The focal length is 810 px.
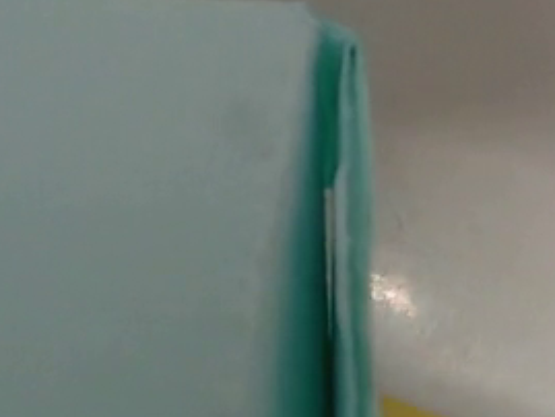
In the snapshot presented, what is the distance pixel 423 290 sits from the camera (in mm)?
132

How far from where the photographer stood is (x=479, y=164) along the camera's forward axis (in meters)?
0.120

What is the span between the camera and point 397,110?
0.117m

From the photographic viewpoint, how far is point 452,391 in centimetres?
14.1

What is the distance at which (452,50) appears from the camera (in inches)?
4.39

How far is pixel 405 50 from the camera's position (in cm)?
11.2

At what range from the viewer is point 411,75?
0.114 m

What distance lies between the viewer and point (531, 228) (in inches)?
4.88

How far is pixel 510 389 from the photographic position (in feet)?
0.458
